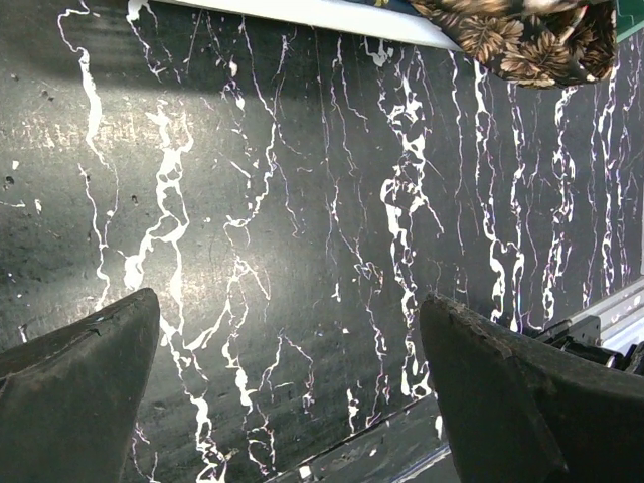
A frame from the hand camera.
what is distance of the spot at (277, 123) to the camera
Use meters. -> 0.309
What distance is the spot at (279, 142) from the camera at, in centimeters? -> 31.1
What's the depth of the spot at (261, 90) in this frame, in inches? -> 11.8
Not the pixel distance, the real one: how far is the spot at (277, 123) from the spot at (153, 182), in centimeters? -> 9.8
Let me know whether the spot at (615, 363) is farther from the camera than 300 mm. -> Yes
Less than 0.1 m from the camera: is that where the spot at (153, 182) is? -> No
